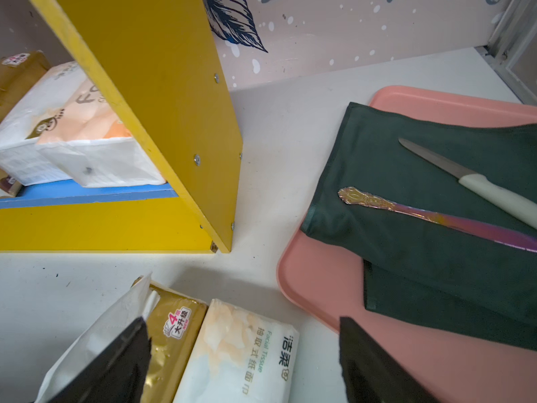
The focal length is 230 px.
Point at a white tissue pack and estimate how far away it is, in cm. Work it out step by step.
Location: (243, 356)
Opposite edges: (192, 350), (290, 384)
Apparent span = √((290 − 192)² + (384 − 350)²) = 104 px
Actual span ≈ 8.8 cm
Depth = focal length × actual span ÷ apparent span = 230 × 8.8 ÷ 104 = 19.5 cm
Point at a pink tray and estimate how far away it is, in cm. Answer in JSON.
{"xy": [467, 368], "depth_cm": 19.9}
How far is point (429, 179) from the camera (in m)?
0.292
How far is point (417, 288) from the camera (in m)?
0.232
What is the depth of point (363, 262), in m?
0.261
